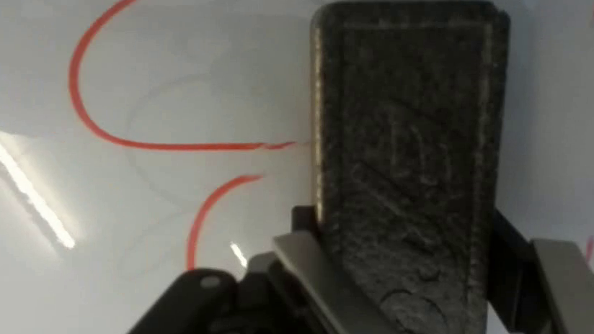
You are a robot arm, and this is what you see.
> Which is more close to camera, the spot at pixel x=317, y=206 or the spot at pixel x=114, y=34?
spot at pixel x=317, y=206
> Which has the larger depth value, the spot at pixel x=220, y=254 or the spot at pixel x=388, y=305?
spot at pixel x=220, y=254
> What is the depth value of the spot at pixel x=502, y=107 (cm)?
13.6
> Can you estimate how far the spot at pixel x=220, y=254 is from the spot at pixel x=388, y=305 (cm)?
6.8
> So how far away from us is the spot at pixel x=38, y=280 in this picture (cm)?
19.1
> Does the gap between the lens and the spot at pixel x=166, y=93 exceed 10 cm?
yes
